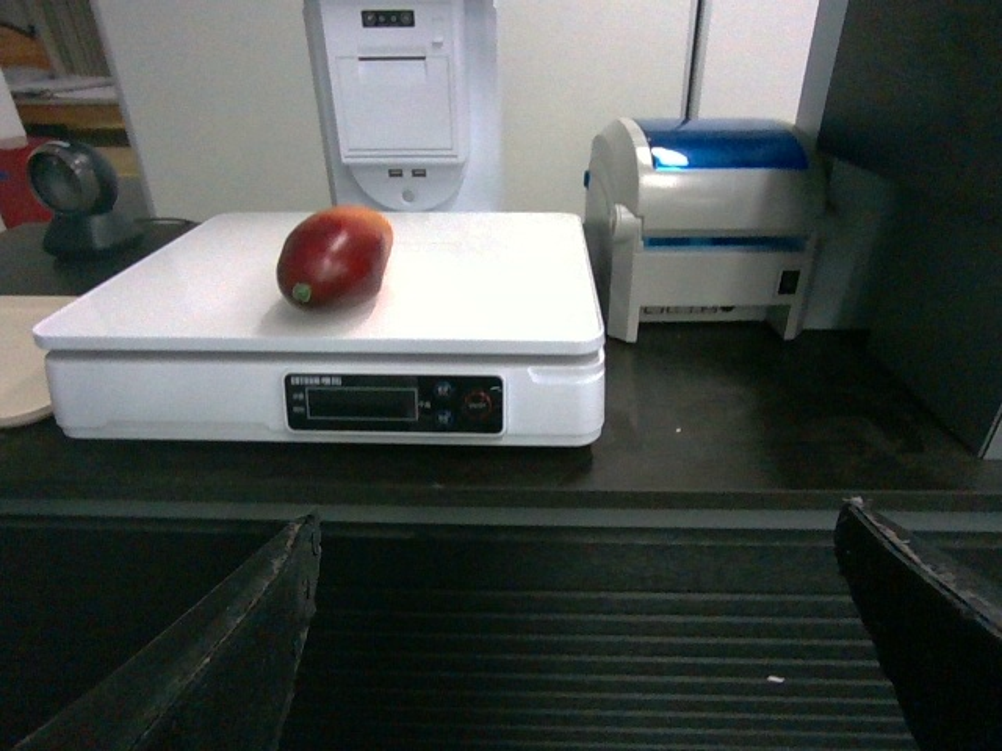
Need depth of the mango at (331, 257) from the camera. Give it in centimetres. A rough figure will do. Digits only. 37
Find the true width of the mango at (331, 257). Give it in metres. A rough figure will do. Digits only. 0.07
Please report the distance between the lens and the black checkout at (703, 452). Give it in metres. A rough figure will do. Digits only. 0.42
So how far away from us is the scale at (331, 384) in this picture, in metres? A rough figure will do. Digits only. 0.38
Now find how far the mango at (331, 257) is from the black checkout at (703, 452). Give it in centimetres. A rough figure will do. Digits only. 27
